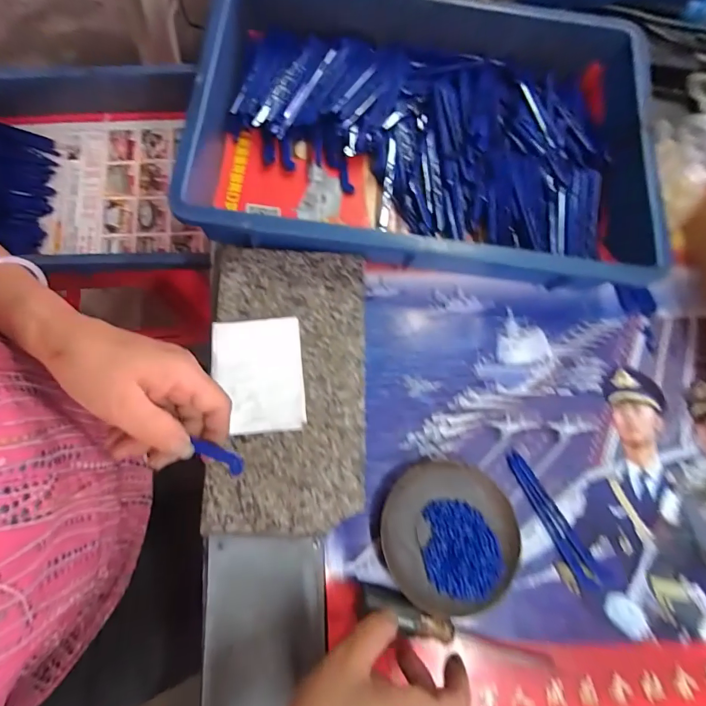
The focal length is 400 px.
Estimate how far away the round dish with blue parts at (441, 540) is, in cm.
33.9
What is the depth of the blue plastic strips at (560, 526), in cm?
35.0
